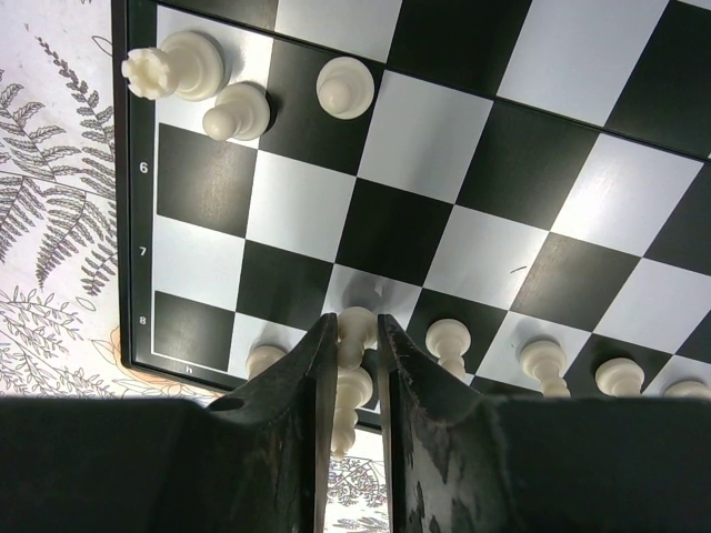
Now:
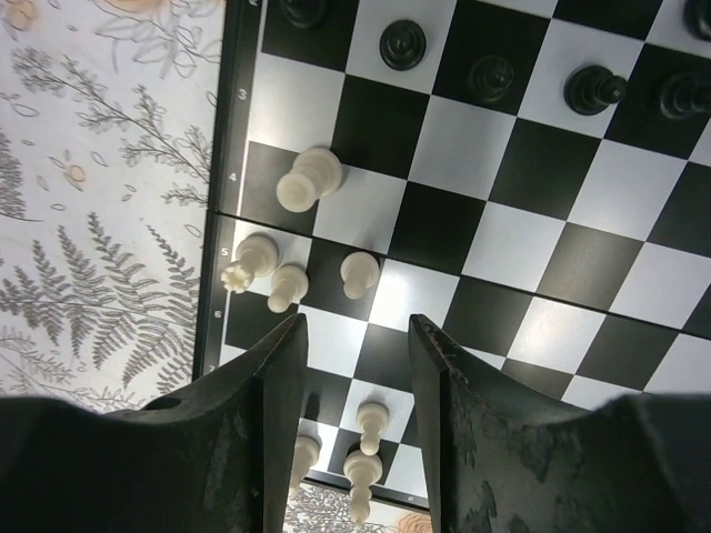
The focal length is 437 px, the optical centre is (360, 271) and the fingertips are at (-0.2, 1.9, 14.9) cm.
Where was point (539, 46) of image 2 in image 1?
out of view
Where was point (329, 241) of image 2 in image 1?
[298, 41]
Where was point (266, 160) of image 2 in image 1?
out of view
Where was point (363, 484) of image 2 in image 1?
[348, 406]
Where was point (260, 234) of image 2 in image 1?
[195, 31]
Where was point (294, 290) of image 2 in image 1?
[248, 116]
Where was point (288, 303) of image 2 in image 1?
[237, 132]
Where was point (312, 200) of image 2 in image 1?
out of view
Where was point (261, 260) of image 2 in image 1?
[195, 64]
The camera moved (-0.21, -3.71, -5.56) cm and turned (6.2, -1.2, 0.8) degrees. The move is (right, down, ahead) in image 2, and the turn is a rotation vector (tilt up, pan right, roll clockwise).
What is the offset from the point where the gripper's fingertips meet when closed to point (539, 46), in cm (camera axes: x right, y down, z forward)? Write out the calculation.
Same point in image 1: out of view, so can't triangulate
Depth by eye ≈ 14.4 cm
Right of the camera = (x - centre x) · depth / focal length = (539 - 360) · 14.4 / 437 = 5.9 cm
Down from the camera = (y - centre y) · depth / focal length = (46 - 271) · 14.4 / 437 = -7.4 cm
From the fingertips = (right, down, depth) - fingertips = (5.9, -7.4, 14.4) - (-0.2, 1.9, 14.9) = (6.1, -9.3, -0.5) cm
Between the fingers? no
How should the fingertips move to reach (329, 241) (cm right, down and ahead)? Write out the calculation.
Same point in image 1: (298, 41)
Lens distortion: small
Corrected for the turn = (298, 41) rotated by (-6.2, 1.2, -0.8) degrees = (307, 100)
Disparity in y = 100 - 241 = -141 px
Pixels from centre = 100 - 271 = -171 px
Depth = (focal length · move down - pixels from centre · move ahead) / disparity = (437 · (-3.71) - (-171) · (-5.56)) / (-141) = (-1621.27 - 950.76) / (-141) = -2572.03 / (-141) = 18.2 cm
Right of the camera = (x - centre x) · depth / focal length = (329 - 360) · 18.2 / 437 = -1.3 cm
Down from the camera = (y - centre y) · depth / focal length = (241 - 271) · 18.2 / 437 = -1.2 cm
From the fingertips = (right, down, depth) - fingertips = (-1.3, -1.2, 18.2) - (-0.2, 1.9, 14.9) = (-1.1, -3.1, 3.3) cm
Between the fingers? no
